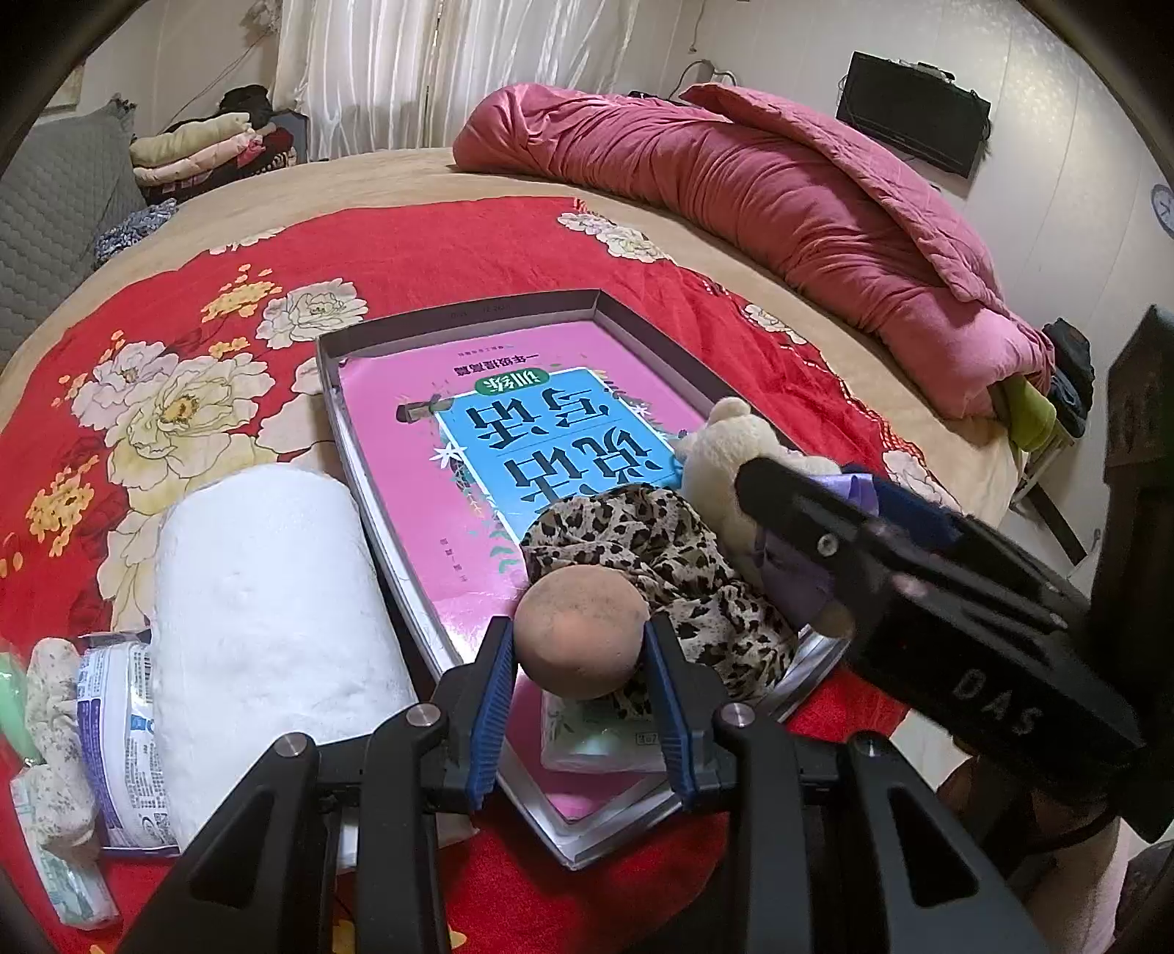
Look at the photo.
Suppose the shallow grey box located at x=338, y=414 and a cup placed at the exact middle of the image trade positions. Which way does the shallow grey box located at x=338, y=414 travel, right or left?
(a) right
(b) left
(a) right
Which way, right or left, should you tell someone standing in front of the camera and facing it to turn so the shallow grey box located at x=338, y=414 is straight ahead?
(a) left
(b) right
(b) right
